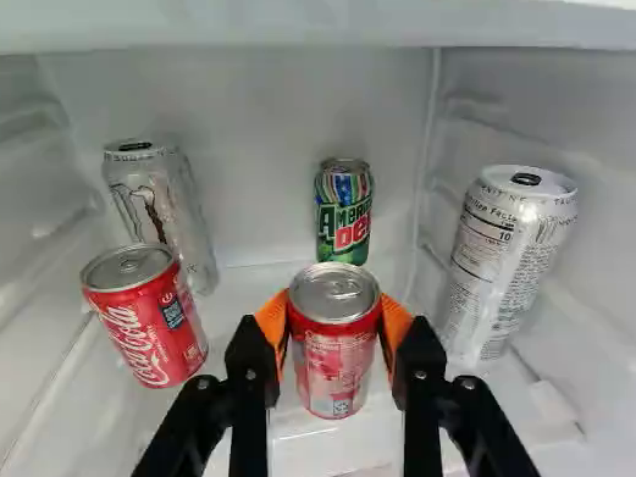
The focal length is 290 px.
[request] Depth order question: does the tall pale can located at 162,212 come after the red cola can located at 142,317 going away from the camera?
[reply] yes
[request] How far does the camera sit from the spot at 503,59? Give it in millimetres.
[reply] 236
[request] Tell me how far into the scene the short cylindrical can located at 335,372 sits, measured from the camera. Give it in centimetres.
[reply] 15.9
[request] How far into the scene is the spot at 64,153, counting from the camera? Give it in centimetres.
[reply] 28.8
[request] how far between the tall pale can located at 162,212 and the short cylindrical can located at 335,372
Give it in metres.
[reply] 0.199
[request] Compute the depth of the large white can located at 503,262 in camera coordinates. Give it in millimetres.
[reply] 178
